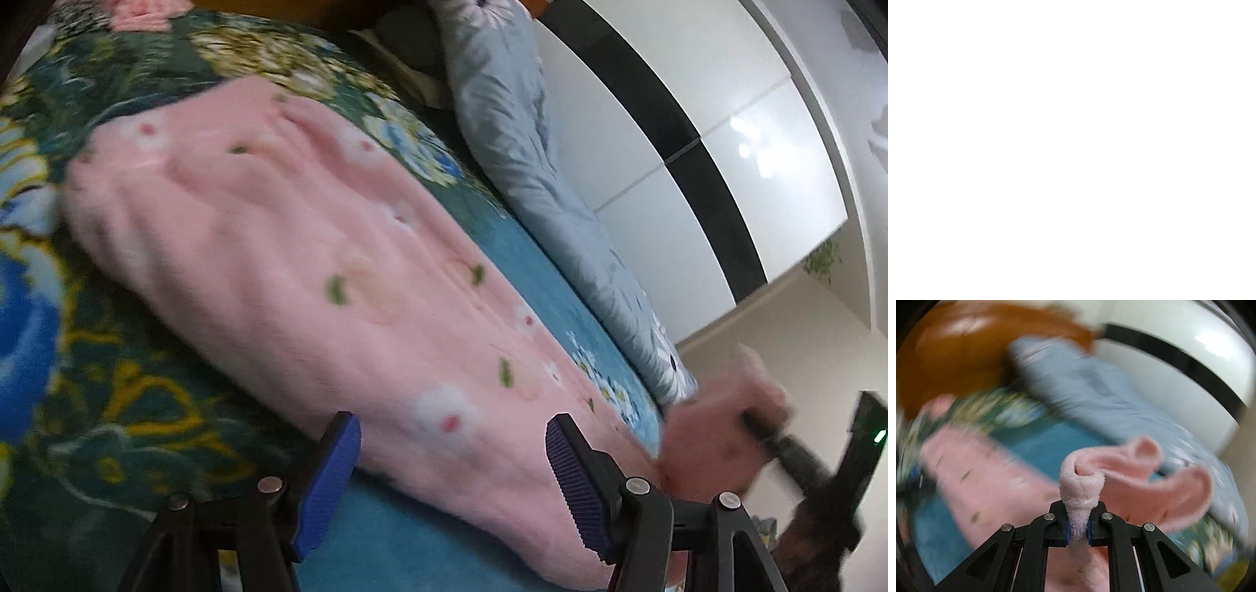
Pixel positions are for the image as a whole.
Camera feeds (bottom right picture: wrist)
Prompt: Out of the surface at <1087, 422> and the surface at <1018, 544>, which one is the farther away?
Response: the surface at <1087, 422>

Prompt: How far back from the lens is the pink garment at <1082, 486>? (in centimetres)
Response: approximately 8.1 centimeters

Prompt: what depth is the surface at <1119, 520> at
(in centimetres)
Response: approximately 7.2 centimeters

